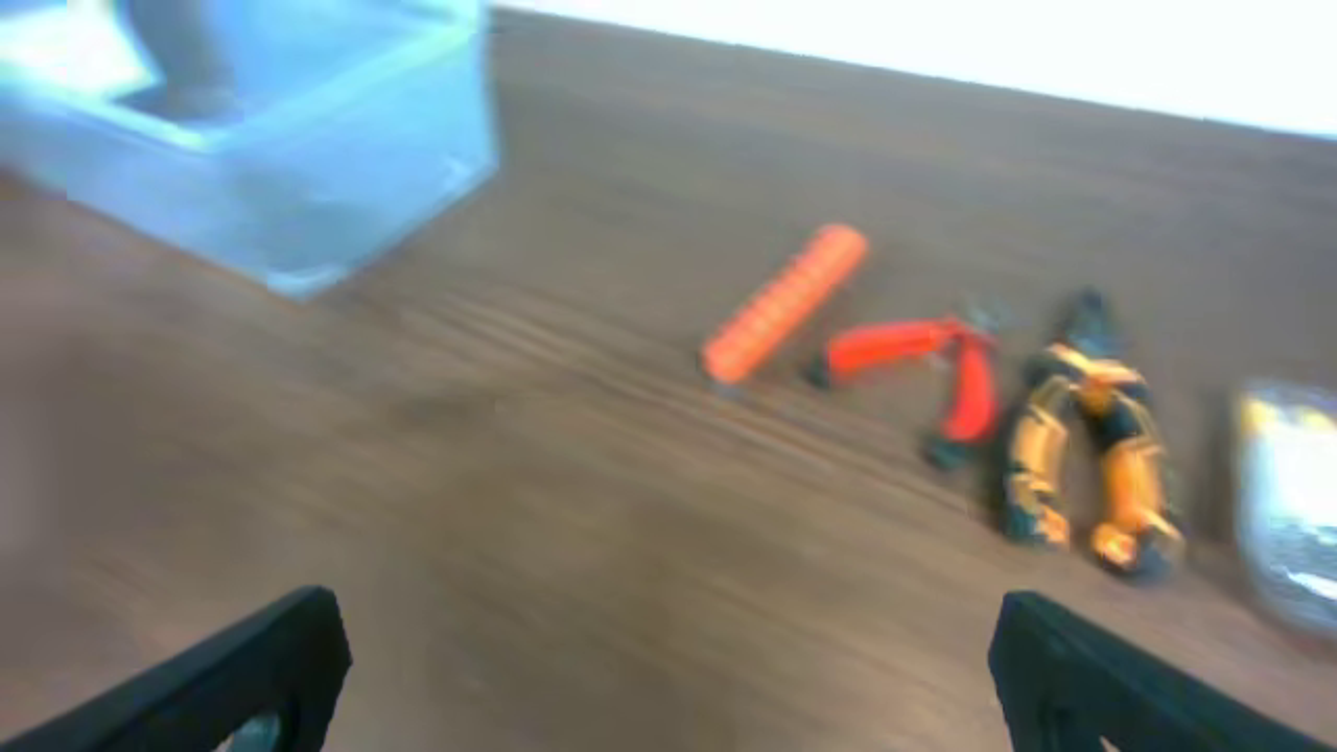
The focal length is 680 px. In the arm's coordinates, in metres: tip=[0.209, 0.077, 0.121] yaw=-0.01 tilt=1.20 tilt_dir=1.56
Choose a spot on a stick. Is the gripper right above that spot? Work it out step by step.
Stick: at (784, 303)
Going straight down, the gripper lands: below the picture
Offset right in the picture: about 0.056 m
Offset up in the picture: about 0.206 m
Picture right, in the arm's axes = (cos(yaw), sin(yaw)) = (cos(-0.01), sin(-0.01)) = (1.000, -0.010)
Picture up, in the arm's axes = (-sin(yaw), cos(yaw)) = (0.010, 1.000)
Move = offset right * picture right + offset up * picture up = 0.056 * (1.000, -0.010) + 0.206 * (0.010, 1.000) = (0.058, 0.205) m
New position = tip + move = (0.209, 0.077) + (0.058, 0.205) = (0.267, 0.282) m
Distance to move = sqrt(0.058^2 + 0.205^2) = 0.213 m
Lined up (within 0.02 m)? 0.213 >= 0.02, so no
